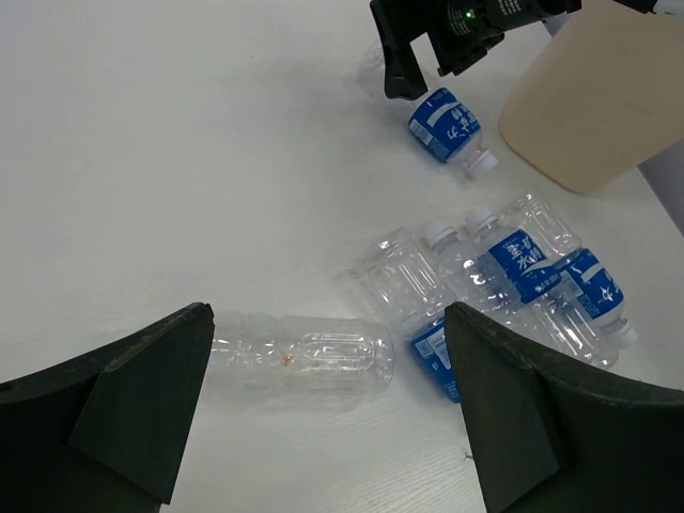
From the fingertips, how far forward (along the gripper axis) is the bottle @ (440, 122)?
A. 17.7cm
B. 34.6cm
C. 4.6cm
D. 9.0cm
B
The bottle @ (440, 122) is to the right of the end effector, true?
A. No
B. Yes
B
